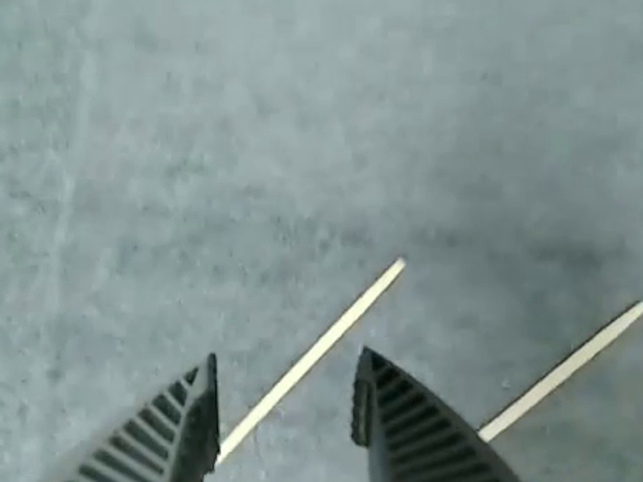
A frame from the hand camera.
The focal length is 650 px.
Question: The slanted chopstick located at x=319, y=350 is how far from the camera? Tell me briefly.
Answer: 286 mm, roughly.

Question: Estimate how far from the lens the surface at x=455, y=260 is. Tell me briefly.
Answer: 294 mm, roughly.

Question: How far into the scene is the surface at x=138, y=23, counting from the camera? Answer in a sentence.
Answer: I'd estimate 311 mm.

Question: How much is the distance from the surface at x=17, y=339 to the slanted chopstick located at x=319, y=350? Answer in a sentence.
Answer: The distance is about 138 mm.

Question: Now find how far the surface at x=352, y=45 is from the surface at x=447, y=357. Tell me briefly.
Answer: Close to 151 mm.

